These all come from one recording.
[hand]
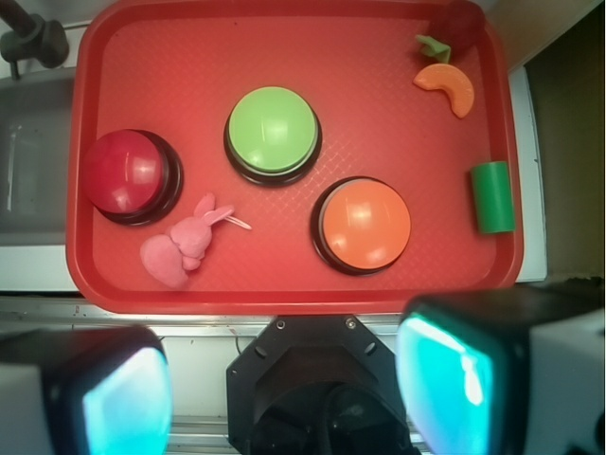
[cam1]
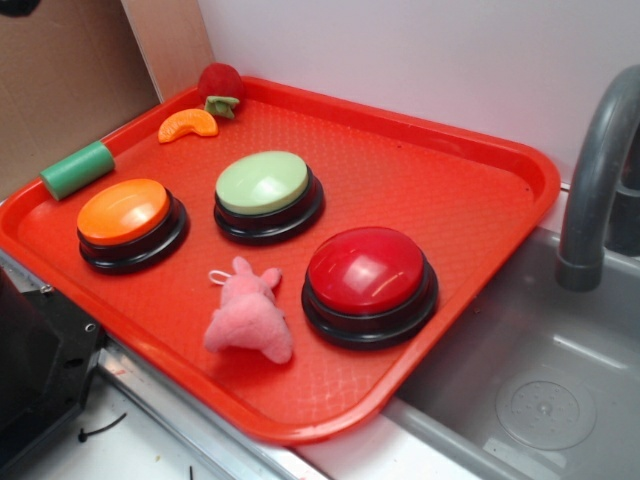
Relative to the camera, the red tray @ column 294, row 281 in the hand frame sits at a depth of 0.278 meters.
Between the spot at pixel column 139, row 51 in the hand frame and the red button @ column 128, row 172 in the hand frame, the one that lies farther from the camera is the spot at pixel column 139, row 51 in the hand frame.
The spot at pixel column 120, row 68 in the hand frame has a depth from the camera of 0.284 meters.
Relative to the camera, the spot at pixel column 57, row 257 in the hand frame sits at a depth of 0.278 meters.
